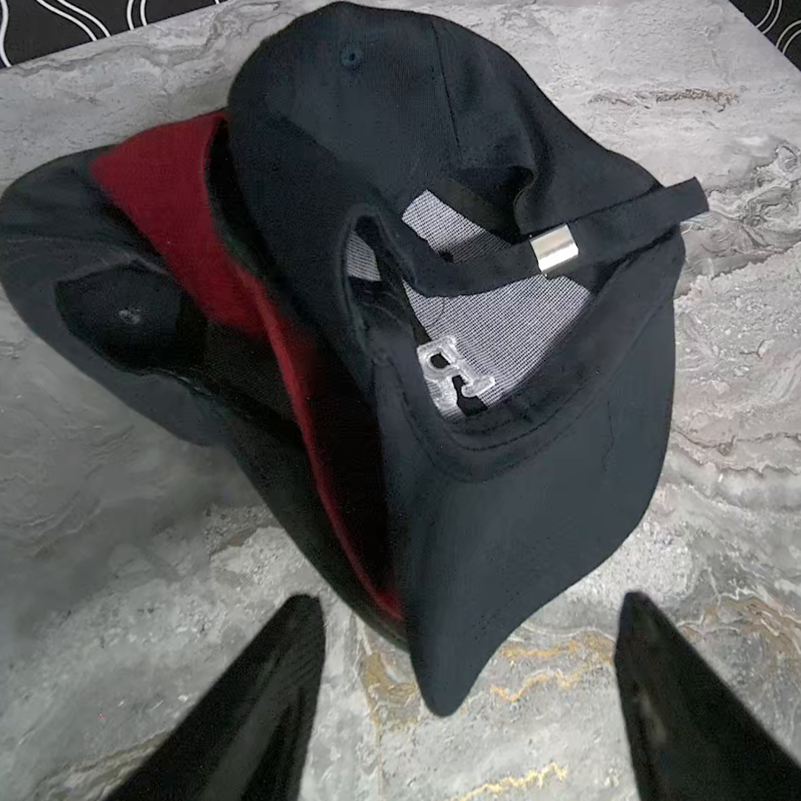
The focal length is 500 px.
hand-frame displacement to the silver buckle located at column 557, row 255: right: 4 centimeters, up: 2 centimeters, forward: 15 centimeters
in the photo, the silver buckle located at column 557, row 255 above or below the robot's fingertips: above
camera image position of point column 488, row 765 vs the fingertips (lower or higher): lower
